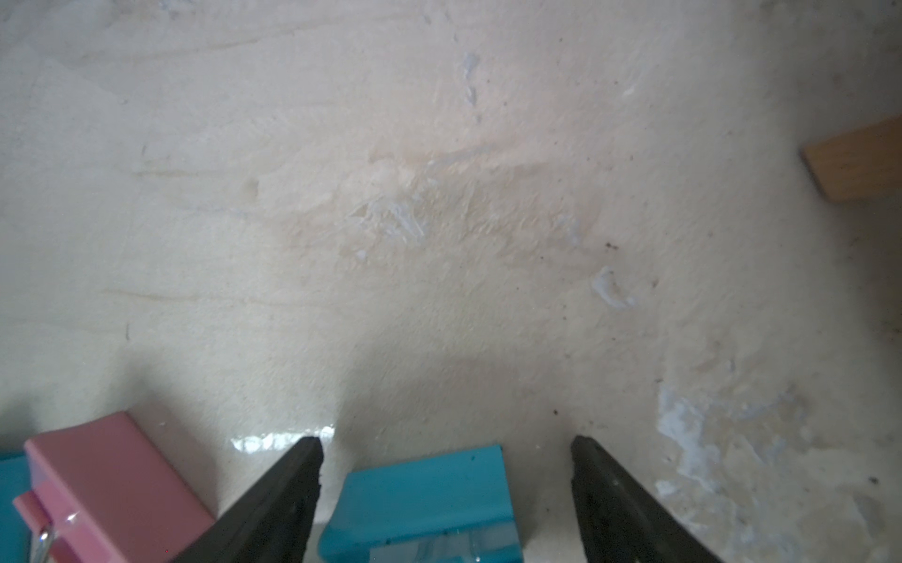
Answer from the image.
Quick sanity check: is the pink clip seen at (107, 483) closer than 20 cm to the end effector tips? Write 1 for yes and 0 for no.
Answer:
1
